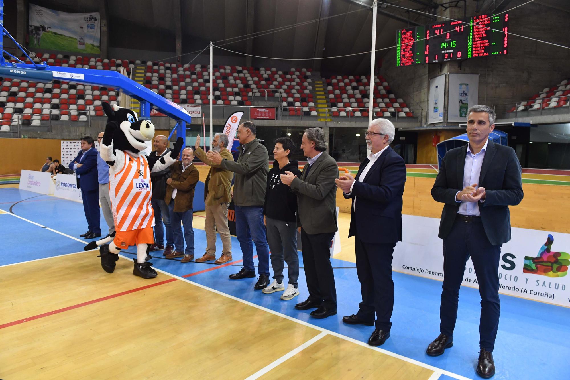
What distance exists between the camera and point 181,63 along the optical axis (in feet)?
76.2

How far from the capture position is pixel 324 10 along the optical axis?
65.7 ft

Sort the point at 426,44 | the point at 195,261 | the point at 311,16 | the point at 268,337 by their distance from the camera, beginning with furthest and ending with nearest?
1. the point at 311,16
2. the point at 426,44
3. the point at 195,261
4. the point at 268,337

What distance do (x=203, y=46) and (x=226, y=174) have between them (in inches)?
827

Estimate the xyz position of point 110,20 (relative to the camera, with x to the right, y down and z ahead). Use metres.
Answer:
(-10.57, -10.22, 22.41)

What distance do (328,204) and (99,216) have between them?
476cm

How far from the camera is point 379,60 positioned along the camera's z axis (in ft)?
76.3

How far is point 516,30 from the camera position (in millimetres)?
16219

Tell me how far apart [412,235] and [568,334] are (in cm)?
197

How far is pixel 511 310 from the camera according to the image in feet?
12.3

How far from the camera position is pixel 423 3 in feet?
54.6

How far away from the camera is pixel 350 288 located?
4.33 meters

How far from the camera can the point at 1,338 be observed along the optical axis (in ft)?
9.91

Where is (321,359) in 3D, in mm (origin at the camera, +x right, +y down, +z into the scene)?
(273, 1260, 2758)

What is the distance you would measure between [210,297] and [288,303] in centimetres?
84

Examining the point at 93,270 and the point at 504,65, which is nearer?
the point at 93,270

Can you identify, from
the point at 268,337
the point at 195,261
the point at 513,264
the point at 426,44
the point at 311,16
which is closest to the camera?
the point at 268,337

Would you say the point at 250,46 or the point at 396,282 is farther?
the point at 250,46

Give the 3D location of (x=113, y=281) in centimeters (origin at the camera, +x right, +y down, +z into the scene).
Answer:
(-206, 110, 444)

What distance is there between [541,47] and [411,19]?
5901mm

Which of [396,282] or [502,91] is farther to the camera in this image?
[502,91]

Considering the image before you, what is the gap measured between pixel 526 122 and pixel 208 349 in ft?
52.2

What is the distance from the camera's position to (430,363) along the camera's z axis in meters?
2.73
